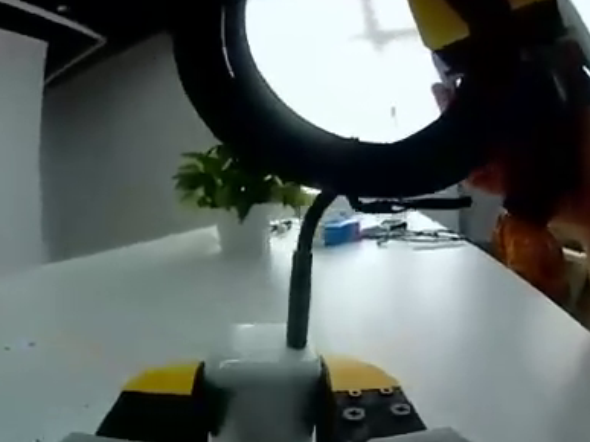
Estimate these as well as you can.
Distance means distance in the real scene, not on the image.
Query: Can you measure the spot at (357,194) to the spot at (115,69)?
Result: 305.8 centimeters.
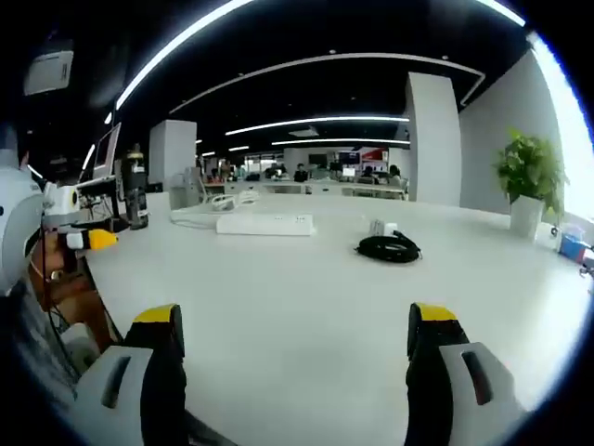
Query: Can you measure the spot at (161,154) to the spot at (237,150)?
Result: 209.9 centimeters.
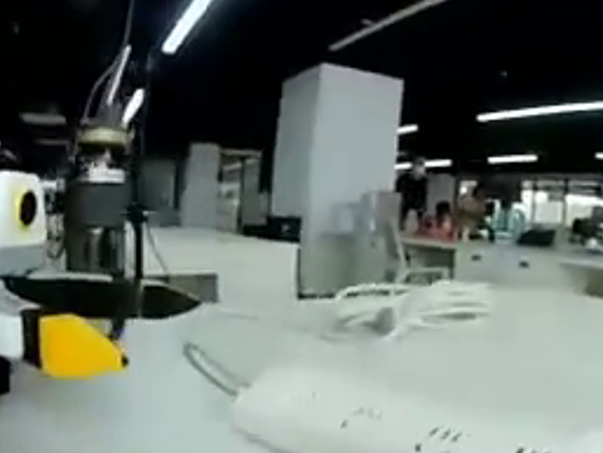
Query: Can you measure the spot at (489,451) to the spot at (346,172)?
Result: 485.4 centimeters.
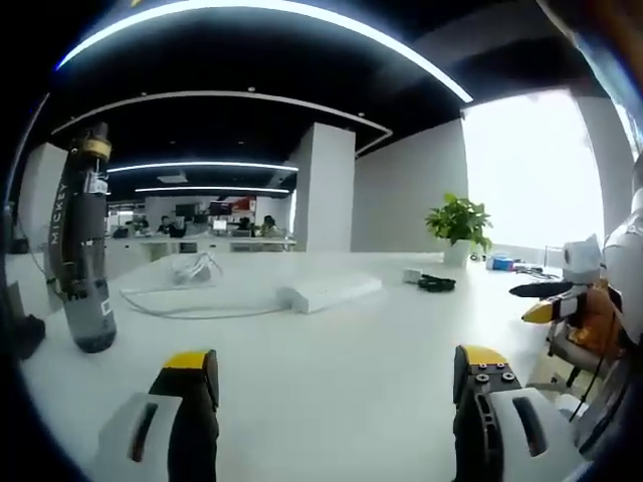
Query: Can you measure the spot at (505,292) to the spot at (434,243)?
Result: 222.1 centimeters.
